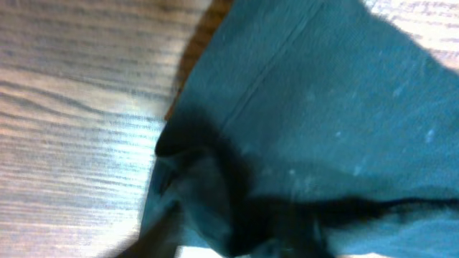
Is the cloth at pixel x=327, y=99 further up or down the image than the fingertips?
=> Up
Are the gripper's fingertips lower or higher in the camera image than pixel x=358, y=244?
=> Higher
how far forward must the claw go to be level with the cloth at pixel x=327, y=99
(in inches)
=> ~1.2 in
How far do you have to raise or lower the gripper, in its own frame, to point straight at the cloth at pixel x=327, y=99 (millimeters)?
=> Up by 38 mm
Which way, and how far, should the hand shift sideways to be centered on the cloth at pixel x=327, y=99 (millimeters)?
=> Right by 45 mm
